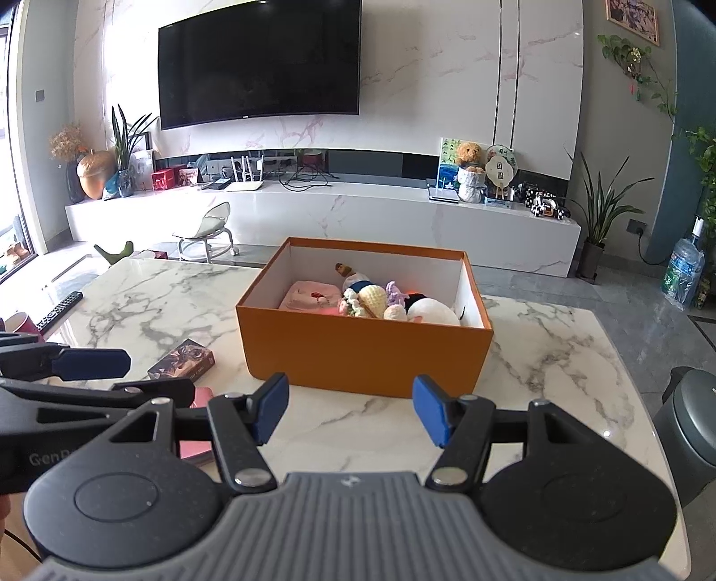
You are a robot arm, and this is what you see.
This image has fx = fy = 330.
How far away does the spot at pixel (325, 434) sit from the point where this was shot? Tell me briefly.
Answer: Looking through the camera, the spot at pixel (325, 434) is about 36.2 cm away.
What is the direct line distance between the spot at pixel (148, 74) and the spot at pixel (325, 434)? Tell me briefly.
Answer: The spot at pixel (148, 74) and the spot at pixel (325, 434) are 233.5 cm apart.
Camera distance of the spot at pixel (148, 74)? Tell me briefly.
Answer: From the lens, the spot at pixel (148, 74) is about 147.6 cm away.
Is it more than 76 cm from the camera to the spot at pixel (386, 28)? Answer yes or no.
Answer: yes
